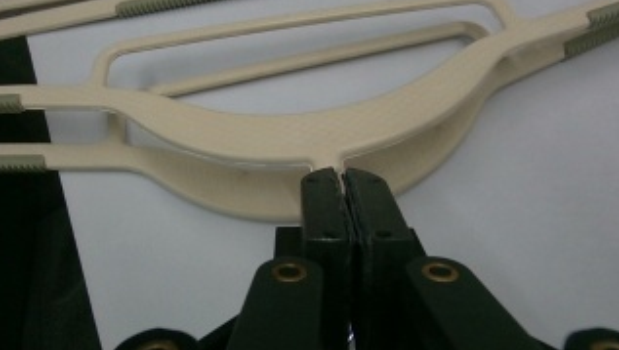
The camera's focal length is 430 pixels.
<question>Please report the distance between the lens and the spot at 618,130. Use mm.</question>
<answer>approximately 148 mm</answer>
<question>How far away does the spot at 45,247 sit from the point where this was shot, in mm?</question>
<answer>approximately 229 mm</answer>
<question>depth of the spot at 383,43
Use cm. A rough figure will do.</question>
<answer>approximately 17 cm</answer>
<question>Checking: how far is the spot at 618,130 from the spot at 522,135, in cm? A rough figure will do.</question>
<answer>approximately 3 cm</answer>
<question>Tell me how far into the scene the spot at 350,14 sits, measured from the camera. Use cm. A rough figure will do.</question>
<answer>approximately 18 cm</answer>
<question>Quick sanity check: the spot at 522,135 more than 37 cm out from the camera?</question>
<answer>no</answer>
